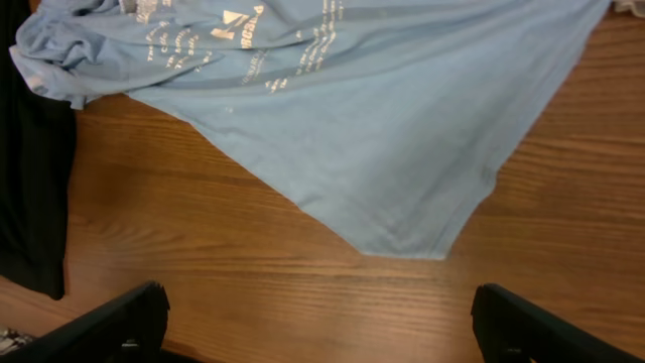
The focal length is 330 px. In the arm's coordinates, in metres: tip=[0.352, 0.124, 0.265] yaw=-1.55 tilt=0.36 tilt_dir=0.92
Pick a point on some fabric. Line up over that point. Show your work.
Fabric: at (370, 99)
Where the gripper would land: (393, 163)
Offset right in the image: about -0.028 m
Offset up in the image: about 0.066 m
Image right, in the arm's axes = (cos(yaw), sin(yaw)) = (cos(-1.55), sin(-1.55)) = (0.021, -1.000)
Image up, in the arm's axes = (-sin(yaw), cos(yaw)) = (1.000, 0.021)
Move = offset right * image right + offset up * image up = -0.028 * (0.021, -1.000) + 0.066 * (1.000, 0.021) = (0.065, 0.029) m
Goal = tip + move = (0.352, 0.124) + (0.065, 0.029) = (0.417, 0.153) m
Distance to move = sqrt(0.065^2 + 0.029^2) = 0.071 m
Lined up already (within 0.02 m)? 0.071 >= 0.02, so no
